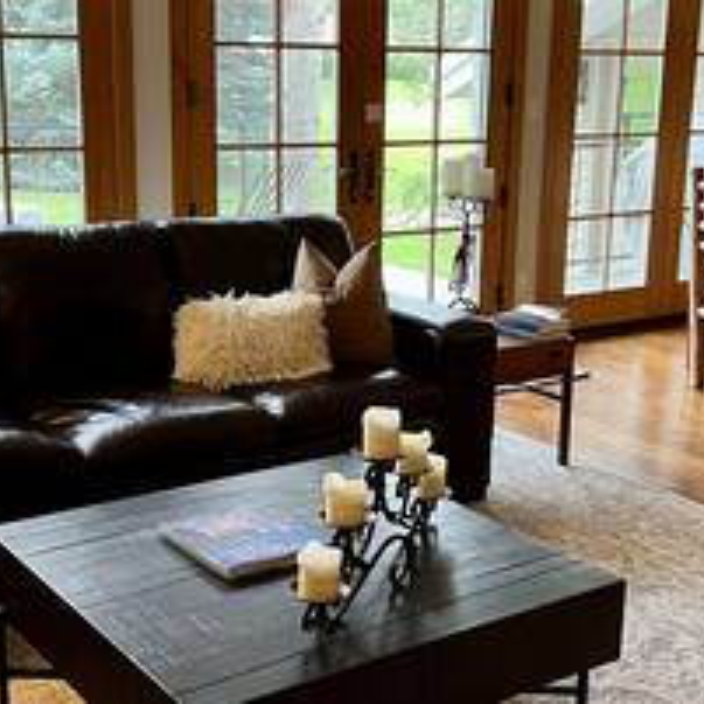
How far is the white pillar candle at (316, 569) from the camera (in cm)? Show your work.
Opposite edges: (318, 541), (318, 604)
True size: about 9.4 cm
Size in the image = 604 - 541 = 63 px
Focal length: about 1230 px
Distance from the camera = focal length * true size / size in the image = 1230 * 9.4 / 63 = 183.5 cm
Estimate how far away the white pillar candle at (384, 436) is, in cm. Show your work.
Opposite edges: (381, 406), (381, 460)
True size: about 9.4 cm
Size in the image = 460 - 406 = 54 px
Distance from the camera = focal length * true size / size in the image = 1230 * 9.4 / 54 = 214.1 cm
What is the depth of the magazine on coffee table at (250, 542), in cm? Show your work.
Opposite edges: (159, 536), (322, 537)
True size: about 29.1 cm
Size in the image = sqrt((322 - 159)^2 + (537 - 536)^2) = 163 px
Distance from the camera = focal length * true size / size in the image = 1230 * 29.1 / 163 = 219.6 cm
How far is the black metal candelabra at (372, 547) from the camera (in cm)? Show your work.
Opposite edges: (368, 461), (333, 631)
True size: about 30.6 cm
Size in the image = sqrt((368 - 333)^2 + (631 - 461)^2) = 174 px
Distance from the camera = focal length * true size / size in the image = 1230 * 30.6 / 174 = 216.3 cm
